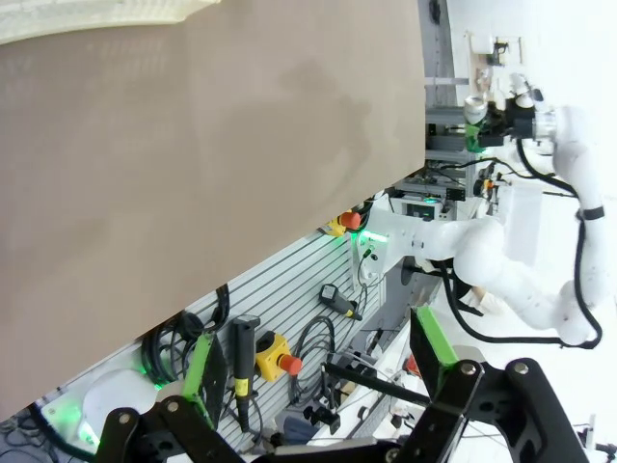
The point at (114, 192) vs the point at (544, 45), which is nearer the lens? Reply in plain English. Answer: The point at (114, 192) is closer.
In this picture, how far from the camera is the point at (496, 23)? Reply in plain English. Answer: Roughly 312.7 cm from the viewpoint.
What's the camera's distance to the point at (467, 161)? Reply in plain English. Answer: About 229.0 cm from the camera.
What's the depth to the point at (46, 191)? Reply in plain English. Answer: The point at (46, 191) sits about 26.5 cm away.
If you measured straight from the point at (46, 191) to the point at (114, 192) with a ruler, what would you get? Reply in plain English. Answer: roughly 7.6 cm
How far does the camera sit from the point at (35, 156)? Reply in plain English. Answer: Its depth is about 24.8 cm.
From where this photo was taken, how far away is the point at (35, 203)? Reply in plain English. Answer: Depth: 25.6 cm.
